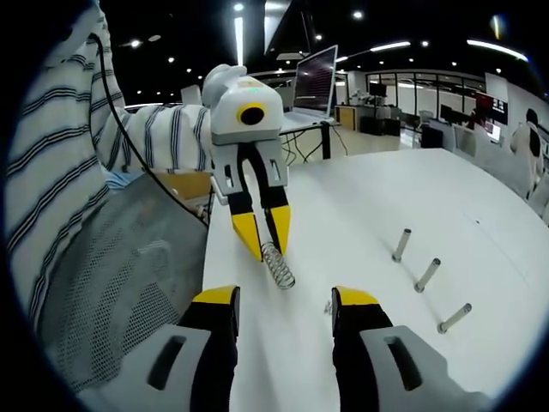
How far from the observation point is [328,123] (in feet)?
1.517

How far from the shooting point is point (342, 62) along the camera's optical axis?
4309 millimetres

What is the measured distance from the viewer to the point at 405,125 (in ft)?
13.241

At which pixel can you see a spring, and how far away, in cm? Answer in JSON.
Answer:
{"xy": [278, 267], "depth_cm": 14.8}

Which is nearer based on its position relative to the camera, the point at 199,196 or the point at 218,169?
the point at 218,169

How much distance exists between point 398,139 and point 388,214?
473.3cm

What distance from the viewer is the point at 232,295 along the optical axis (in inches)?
3.60

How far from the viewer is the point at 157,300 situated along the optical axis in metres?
0.181

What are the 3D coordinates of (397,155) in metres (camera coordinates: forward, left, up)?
(0.603, -0.466, 0.217)

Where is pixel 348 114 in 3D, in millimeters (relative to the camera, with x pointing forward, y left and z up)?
(4405, -1891, 2699)

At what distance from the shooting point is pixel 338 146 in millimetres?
3266

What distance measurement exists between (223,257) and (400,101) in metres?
6.296

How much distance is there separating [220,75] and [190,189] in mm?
2145

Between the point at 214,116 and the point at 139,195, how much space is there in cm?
20.9

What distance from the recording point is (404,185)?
40.8 centimetres

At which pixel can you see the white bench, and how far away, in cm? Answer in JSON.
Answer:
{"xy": [360, 206], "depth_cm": 35.7}

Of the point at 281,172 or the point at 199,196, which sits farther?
the point at 199,196

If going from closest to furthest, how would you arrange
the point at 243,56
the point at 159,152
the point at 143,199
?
the point at 159,152 → the point at 143,199 → the point at 243,56

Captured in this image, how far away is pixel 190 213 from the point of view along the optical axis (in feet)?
1.075
